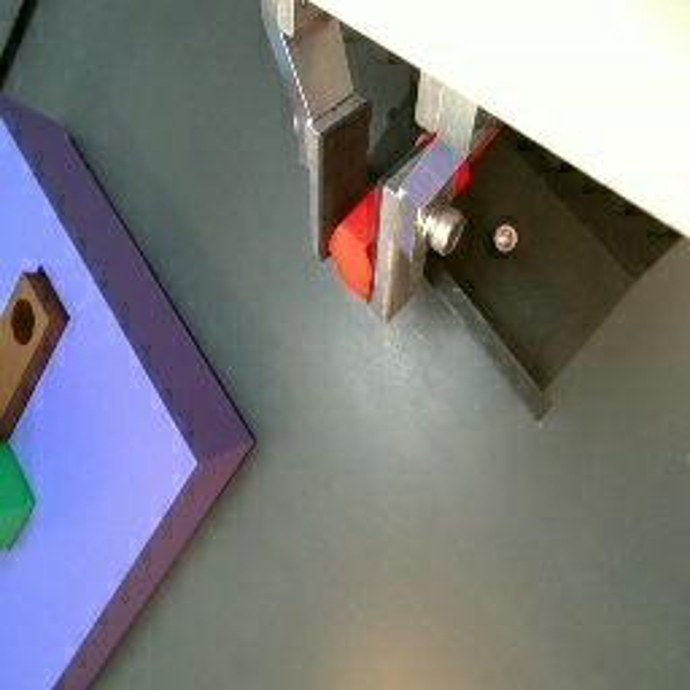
Say which is more distant from the camera: pixel (52, 381) or the fixture at (570, 284).
Pixel (52, 381)
In three-dimensional space, how far apart are the fixture at (570, 284) and pixel (208, 667)? Measure in millimetres.
~259 millimeters
Please determine how far apart pixel (52, 381) and pixel (605, 235) are. Measure in millimetres.
~281 millimeters
Camera distance of pixel (446, 260)? Measure in millimetres.
~201 millimeters
Would you say pixel (90, 451) is behind pixel (605, 235), depth-wise, from the camera's view? Write 1 for yes and 0 for no.
1
